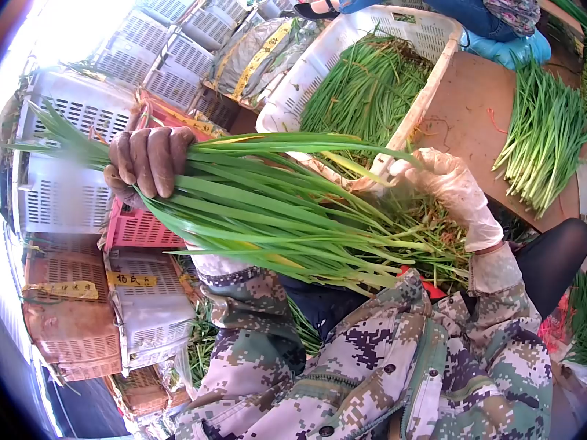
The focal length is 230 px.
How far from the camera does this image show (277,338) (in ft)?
0.991

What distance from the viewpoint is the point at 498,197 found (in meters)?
0.335

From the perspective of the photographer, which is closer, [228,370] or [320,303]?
[228,370]

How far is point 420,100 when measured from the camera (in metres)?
0.402

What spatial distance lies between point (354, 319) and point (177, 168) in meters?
0.392

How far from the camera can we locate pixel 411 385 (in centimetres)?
16.4

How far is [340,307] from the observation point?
41.7cm

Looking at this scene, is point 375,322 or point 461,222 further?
point 375,322

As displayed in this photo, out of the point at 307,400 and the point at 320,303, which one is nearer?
the point at 307,400

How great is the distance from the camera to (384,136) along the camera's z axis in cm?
61.2

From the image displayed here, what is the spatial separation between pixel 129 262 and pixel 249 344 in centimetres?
78.6

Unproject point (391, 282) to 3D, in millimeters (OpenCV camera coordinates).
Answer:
(137, 90, 289)

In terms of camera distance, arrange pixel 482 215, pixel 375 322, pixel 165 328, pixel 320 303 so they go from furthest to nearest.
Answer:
pixel 165 328, pixel 320 303, pixel 375 322, pixel 482 215

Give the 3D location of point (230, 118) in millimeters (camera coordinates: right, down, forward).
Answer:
(-440, -680, 1376)

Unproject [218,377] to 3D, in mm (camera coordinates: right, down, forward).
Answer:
(-92, 184, 207)

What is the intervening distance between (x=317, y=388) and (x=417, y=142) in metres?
0.545

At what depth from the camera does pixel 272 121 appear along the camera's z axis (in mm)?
725

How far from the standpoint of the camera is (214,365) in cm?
22.1

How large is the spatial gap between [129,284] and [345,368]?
77.4 centimetres

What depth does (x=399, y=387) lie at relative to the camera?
0.172 m

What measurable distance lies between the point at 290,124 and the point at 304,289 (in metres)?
0.595

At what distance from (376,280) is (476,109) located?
1.673 feet

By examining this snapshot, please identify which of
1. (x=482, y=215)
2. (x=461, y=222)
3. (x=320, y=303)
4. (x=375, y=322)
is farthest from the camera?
(x=320, y=303)
